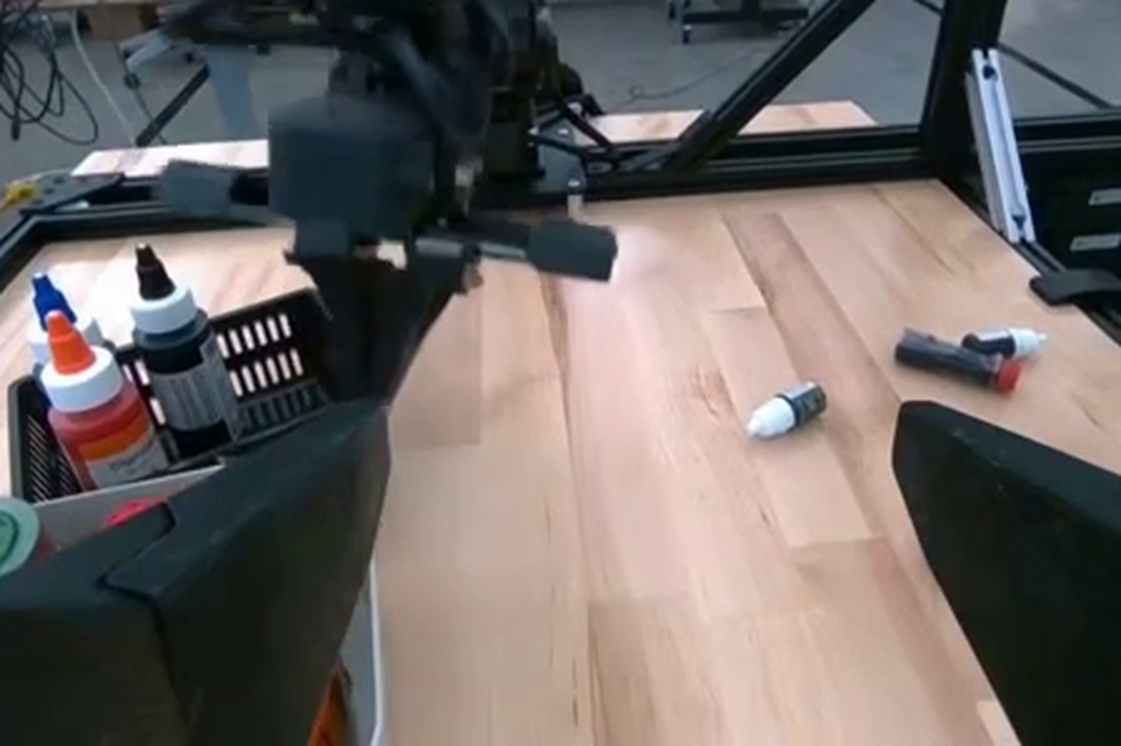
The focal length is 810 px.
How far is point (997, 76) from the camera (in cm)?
61.1
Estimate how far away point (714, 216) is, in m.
0.628
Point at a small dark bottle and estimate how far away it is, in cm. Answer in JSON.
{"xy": [176, 341], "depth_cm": 36.6}
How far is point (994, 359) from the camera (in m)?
0.441
